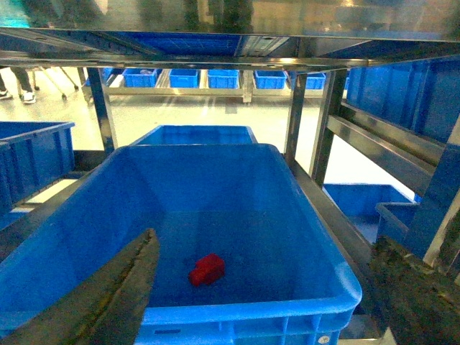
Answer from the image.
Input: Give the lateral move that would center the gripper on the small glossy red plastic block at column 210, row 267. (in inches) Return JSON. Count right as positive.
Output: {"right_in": -2.0}
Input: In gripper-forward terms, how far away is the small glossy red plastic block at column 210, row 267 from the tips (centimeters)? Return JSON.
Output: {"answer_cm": 24.7}
